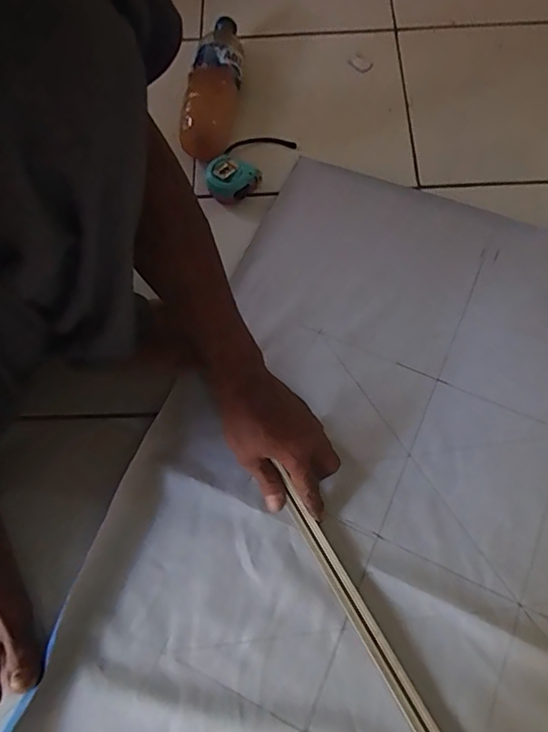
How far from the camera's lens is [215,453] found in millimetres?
563

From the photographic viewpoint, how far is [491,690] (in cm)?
47.1

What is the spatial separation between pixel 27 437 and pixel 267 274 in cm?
32.8

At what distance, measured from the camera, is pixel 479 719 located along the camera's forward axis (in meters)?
0.463

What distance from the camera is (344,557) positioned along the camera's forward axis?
51.8 cm

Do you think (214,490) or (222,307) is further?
(214,490)

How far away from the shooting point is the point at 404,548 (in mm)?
522

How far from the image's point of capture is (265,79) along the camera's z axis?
30.42 inches

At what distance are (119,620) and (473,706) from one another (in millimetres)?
332

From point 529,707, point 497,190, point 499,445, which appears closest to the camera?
point 529,707

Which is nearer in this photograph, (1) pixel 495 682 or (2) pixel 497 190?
(1) pixel 495 682

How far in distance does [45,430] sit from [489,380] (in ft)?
1.614

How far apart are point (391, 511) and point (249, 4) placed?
34.10 inches

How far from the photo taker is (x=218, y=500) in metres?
0.543

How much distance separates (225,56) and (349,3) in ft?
1.066

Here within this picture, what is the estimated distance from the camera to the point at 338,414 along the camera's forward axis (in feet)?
1.901

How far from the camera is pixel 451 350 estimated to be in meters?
0.599

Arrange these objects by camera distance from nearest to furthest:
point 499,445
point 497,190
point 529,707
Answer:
point 529,707 → point 499,445 → point 497,190

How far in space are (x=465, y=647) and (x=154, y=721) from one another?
0.955 ft

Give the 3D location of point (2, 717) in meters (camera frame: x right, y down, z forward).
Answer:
(-0.240, 0.311, 0.465)

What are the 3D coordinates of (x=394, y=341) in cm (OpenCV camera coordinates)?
(13.9, -2.9, 60.9)

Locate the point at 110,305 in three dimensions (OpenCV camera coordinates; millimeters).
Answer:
(-119, -44, 382)
